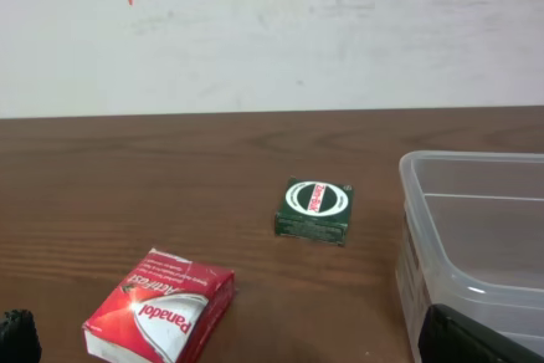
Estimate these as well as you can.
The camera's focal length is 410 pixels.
**Seen in this image, does the gripper lie left or right of the small green box located at (313, 214)?**
left

**relative to the small green box located at (313, 214), is the red Panadol box located at (150, 325) left or right in the picture?**
left

**Is the container located at (507, 257) more than 0.13 meters from the gripper's fingertips in a straight line? (Y/N)**
Y.

**On screen, is the small green box located at (313, 214) positioned down or up compared with the red Panadol box located at (150, 325)?**
up

